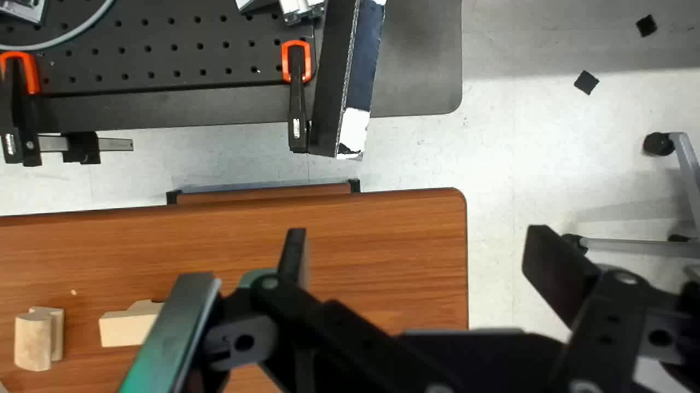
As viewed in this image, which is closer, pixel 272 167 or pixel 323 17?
pixel 323 17

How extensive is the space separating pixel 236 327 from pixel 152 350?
0.02 m

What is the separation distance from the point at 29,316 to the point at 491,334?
0.46 m

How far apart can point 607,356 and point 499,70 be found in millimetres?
1231

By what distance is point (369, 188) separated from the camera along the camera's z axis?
1218 millimetres

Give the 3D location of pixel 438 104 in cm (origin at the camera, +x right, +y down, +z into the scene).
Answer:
(9.7, -10.4, 44.5)

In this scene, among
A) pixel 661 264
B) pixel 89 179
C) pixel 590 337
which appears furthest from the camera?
pixel 661 264

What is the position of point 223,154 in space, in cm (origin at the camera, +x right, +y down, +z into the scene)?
(-38.2, -13.0, 119.9)

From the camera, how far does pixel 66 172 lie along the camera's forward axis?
1181 mm

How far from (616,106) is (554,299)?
4.357ft

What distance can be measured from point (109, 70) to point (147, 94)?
0.04 m

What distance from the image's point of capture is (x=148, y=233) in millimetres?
403

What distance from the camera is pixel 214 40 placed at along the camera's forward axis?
40.5 cm

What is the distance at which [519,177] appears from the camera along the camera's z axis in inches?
48.01

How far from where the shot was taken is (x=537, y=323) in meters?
1.29

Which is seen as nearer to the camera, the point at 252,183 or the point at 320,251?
the point at 320,251

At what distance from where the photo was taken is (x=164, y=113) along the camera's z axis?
0.42m

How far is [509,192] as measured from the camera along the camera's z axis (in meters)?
1.23

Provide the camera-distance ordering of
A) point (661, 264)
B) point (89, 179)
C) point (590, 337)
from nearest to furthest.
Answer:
1. point (590, 337)
2. point (89, 179)
3. point (661, 264)

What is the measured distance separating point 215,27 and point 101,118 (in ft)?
0.50

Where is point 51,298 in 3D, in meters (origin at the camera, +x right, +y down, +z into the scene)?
(-0.302, 0.102, 0.405)

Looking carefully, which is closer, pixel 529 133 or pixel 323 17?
pixel 323 17

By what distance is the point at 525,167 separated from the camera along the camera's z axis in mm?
1216
